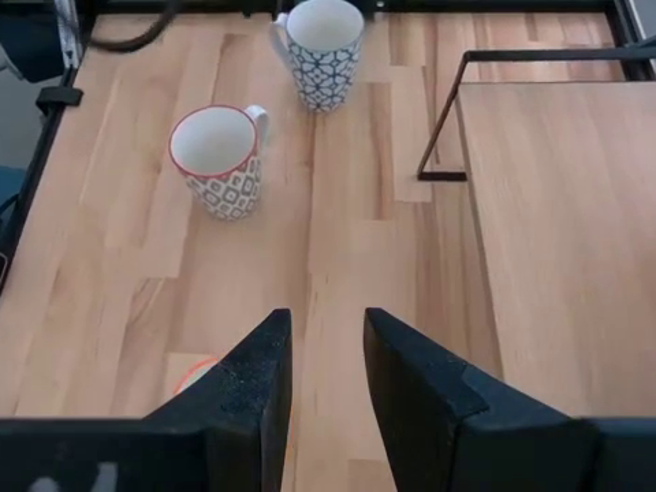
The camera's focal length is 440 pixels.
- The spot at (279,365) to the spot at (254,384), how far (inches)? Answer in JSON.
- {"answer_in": 0.4}
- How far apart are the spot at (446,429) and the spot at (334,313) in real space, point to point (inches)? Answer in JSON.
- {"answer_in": 15.5}
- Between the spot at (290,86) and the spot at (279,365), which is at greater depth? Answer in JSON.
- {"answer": "spot at (290,86)"}
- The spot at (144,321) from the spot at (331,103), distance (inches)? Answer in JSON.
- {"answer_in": 13.2}
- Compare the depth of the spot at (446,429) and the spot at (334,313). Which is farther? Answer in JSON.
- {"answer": "spot at (334,313)"}
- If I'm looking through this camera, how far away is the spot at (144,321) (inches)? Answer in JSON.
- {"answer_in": 17.4}
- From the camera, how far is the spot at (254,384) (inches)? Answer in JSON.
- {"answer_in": 2.6}
